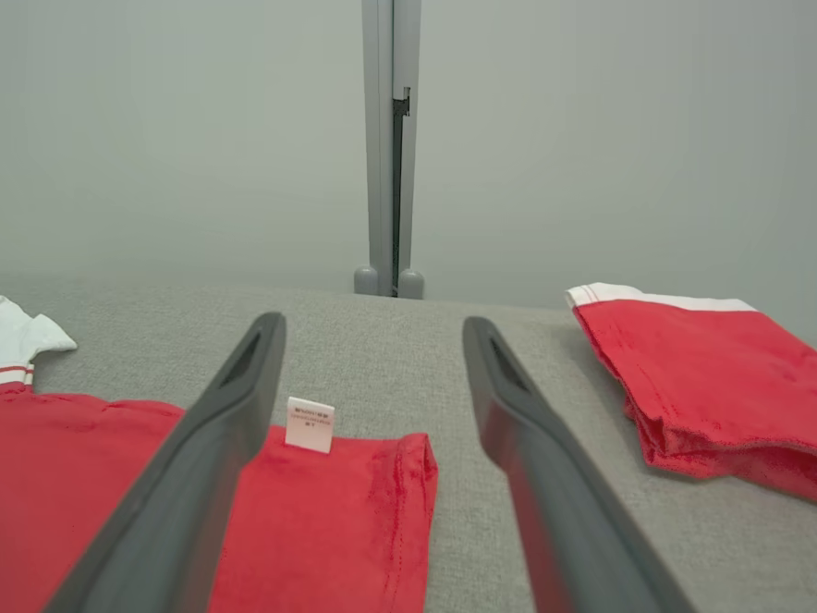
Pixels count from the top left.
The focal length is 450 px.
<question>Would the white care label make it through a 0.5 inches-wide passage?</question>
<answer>nope</answer>
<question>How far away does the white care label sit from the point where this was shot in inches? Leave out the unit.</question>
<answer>9.4</answer>
